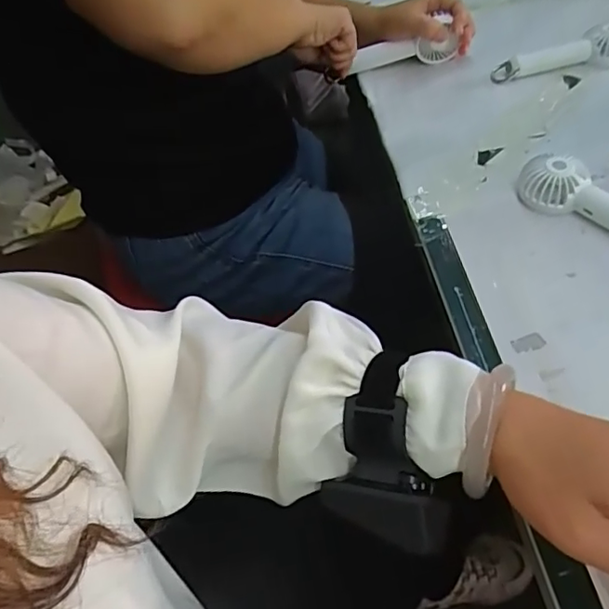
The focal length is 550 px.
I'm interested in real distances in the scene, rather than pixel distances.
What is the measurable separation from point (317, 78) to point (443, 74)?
1072mm

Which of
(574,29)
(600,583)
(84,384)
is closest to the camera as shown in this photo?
(84,384)

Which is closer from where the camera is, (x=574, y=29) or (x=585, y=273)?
(x=585, y=273)

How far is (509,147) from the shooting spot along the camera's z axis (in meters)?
0.526

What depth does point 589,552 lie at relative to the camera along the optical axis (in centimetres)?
24.6

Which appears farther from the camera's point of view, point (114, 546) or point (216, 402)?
point (216, 402)

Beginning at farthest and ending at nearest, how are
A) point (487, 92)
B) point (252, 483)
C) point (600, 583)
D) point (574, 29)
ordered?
point (574, 29) → point (487, 92) → point (252, 483) → point (600, 583)

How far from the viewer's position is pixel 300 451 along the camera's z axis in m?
0.311

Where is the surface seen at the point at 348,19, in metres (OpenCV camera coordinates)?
(0.045, -0.293, 0.544)

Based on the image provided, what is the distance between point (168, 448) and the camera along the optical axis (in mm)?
314

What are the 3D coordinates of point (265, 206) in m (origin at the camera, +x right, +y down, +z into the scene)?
(-0.050, -0.126, 0.702)

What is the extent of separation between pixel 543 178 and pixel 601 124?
0.436ft

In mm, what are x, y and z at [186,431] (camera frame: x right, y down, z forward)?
(-65, 69, 312)

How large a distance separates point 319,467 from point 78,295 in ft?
0.548

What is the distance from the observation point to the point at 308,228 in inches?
27.68

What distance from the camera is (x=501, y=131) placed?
54.3 cm

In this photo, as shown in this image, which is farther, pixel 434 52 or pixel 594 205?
pixel 434 52

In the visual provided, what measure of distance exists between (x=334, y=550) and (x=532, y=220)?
30.9cm

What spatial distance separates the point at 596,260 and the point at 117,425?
1.209 feet

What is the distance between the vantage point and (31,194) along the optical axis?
4.091 feet

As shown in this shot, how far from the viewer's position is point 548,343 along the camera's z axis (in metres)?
0.391

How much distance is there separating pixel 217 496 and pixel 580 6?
746mm

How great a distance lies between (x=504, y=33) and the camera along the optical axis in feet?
2.198
